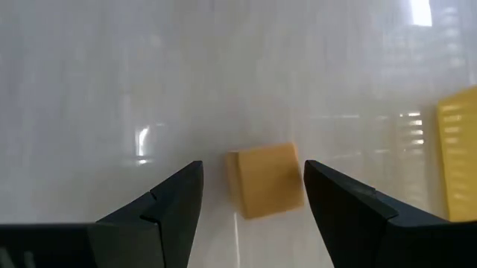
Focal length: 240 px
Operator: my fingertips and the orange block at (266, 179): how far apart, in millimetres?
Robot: 11 mm.
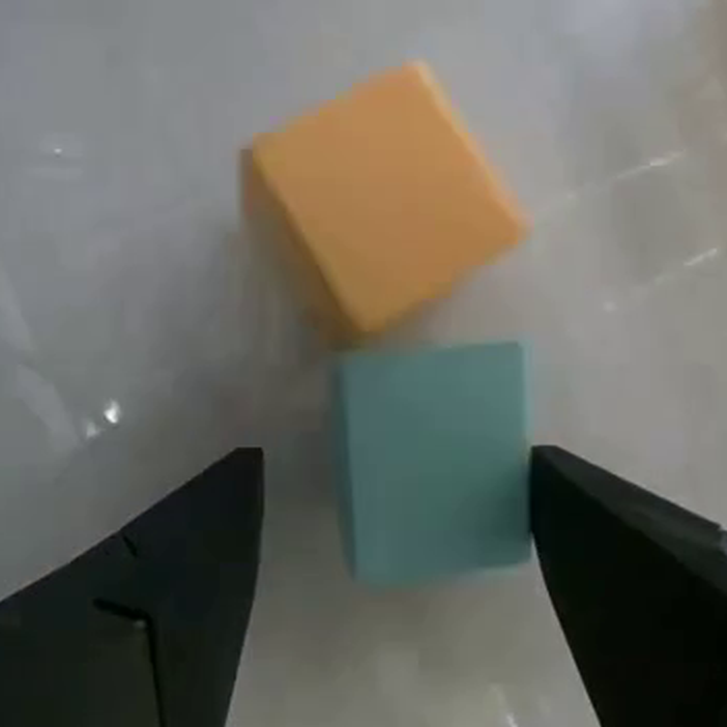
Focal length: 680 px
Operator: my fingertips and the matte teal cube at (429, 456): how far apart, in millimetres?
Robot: 10 mm.
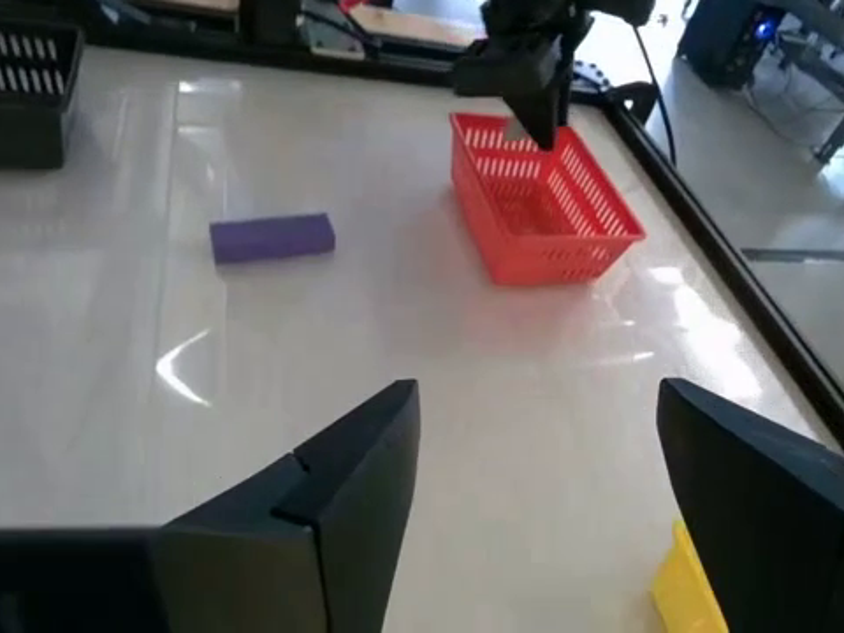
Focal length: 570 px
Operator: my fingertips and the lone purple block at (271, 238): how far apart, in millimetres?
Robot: 305 mm.
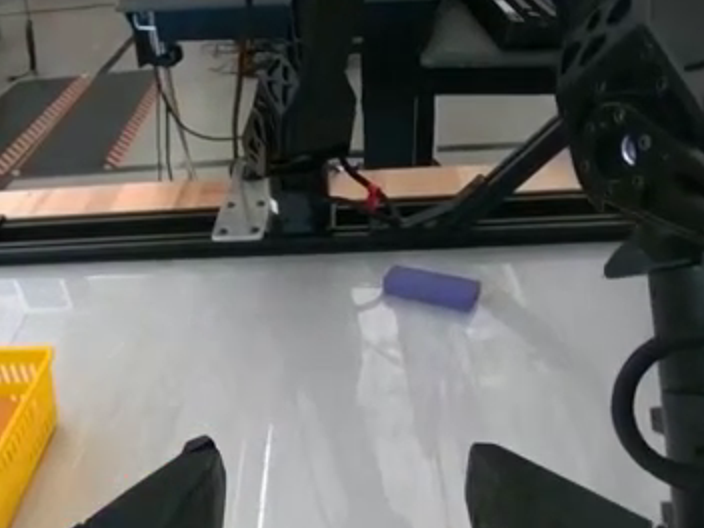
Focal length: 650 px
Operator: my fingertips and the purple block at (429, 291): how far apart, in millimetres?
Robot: 447 mm.
